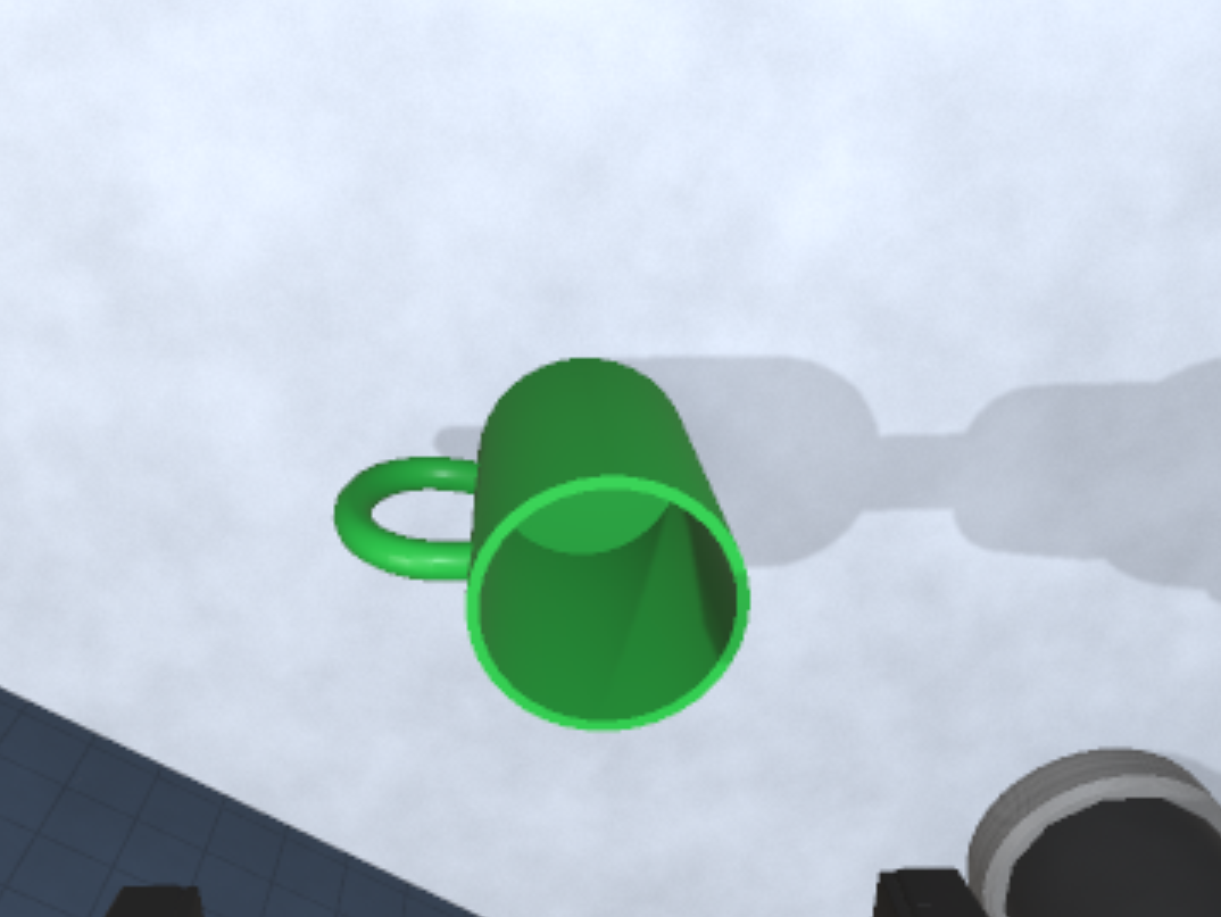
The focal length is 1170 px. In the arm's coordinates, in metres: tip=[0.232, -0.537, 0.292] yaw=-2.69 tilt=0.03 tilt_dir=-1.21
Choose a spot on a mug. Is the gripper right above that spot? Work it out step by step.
Mug: at (584, 567)
Going straight down, the gripper lands at: (524, 450)
Gap right in the picture ≈ 0.018 m
Gap up in the picture ≈ -0.036 m
Picture right, in the arm's axes = (cos(yaw), sin(yaw)) = (cos(-2.69), sin(-2.69)) = (-0.900, -0.436)
Picture up, in the arm's axes = (-sin(yaw), cos(yaw)) = (0.436, -0.900)
Move = gap right · picture right + gap up · picture up = 0.018 · (-0.900, -0.436) + (-0.036) · (0.436, -0.900) = (-0.032, 0.025) m
Goal = tip + move = (0.232, -0.537) + (-0.032, 0.025) = (0.200, -0.512) m
Distance to move = √((-0.032)² + 0.025²) = 0.041 m
Lined up (within 0.02 m)? 0.041 ≥ 0.02, so no
